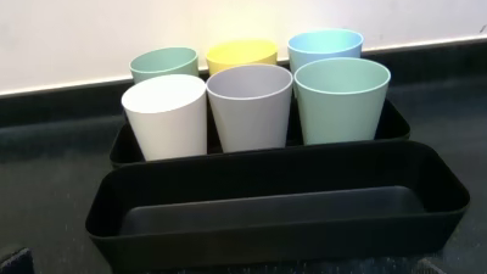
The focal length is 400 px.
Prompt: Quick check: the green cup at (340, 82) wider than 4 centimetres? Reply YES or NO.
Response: YES

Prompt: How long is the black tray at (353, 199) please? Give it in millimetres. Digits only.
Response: 262

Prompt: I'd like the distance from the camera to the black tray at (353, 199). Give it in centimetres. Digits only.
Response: 32.5

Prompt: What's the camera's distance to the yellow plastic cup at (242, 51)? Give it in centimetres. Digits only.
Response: 42.8

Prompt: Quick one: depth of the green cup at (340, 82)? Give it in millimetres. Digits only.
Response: 357

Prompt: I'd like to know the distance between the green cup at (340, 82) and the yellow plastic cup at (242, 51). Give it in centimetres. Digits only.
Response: 11.7

